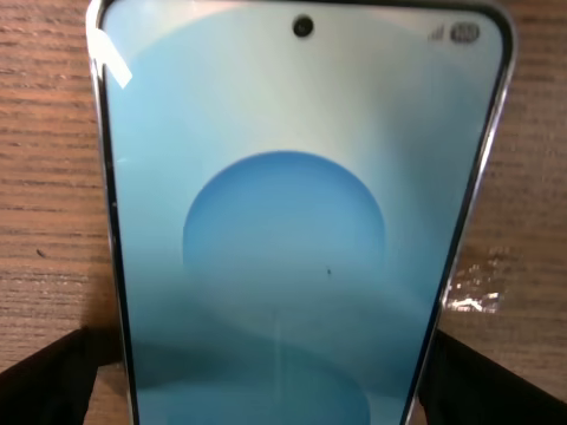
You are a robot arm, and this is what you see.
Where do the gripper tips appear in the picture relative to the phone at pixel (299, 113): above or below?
below

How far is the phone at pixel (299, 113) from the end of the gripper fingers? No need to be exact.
roughly 2 inches

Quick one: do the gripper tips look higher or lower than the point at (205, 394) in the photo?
higher

